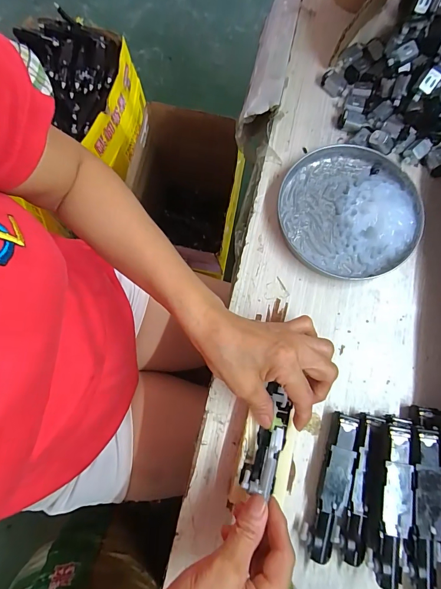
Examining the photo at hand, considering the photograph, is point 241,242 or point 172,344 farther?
point 172,344

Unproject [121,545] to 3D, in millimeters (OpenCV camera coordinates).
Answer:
(-209, 530, 708)

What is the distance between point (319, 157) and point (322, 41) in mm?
164

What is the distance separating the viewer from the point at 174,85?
1.215 m

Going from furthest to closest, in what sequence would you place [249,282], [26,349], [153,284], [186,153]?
[186,153] > [249,282] > [153,284] > [26,349]

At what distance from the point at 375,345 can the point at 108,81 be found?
0.749m

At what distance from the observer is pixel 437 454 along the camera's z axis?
273 millimetres

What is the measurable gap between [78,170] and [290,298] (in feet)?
0.757

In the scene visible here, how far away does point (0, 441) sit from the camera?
20.6cm

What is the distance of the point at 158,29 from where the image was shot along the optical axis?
1.242 meters

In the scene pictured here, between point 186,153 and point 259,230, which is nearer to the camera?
point 259,230

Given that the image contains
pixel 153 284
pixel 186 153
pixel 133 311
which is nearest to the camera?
pixel 153 284

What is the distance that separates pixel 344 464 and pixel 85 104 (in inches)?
31.53

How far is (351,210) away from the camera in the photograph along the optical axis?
0.348 m

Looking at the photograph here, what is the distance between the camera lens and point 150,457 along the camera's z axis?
410mm

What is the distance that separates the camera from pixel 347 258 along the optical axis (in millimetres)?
346

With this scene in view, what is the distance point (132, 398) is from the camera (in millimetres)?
421

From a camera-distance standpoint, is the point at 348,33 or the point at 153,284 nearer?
the point at 153,284

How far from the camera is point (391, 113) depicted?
0.372 m

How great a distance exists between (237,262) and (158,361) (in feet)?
0.702

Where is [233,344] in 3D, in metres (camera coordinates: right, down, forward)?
(0.010, 0.038, 0.255)

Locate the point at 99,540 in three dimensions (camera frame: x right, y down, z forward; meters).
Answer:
(-0.260, 0.527, 0.717)

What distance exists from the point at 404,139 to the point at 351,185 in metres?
0.067
